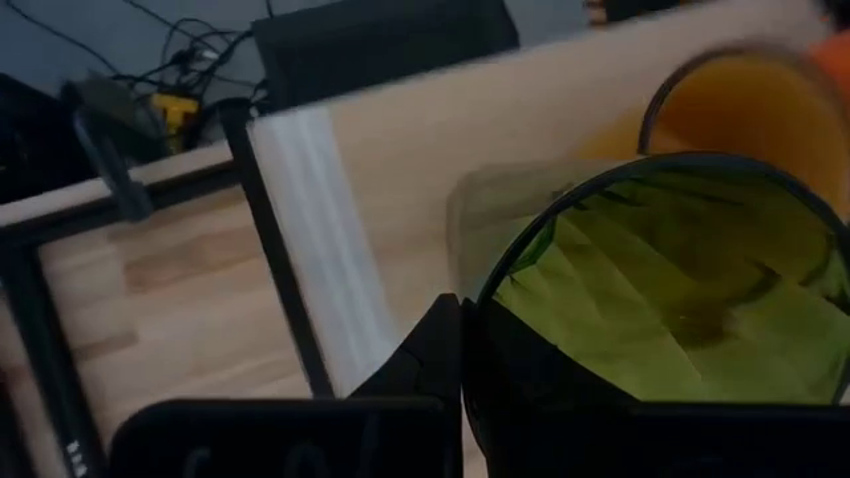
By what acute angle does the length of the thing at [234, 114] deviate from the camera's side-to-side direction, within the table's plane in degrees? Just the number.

75

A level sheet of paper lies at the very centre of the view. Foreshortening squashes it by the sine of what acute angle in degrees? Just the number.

84

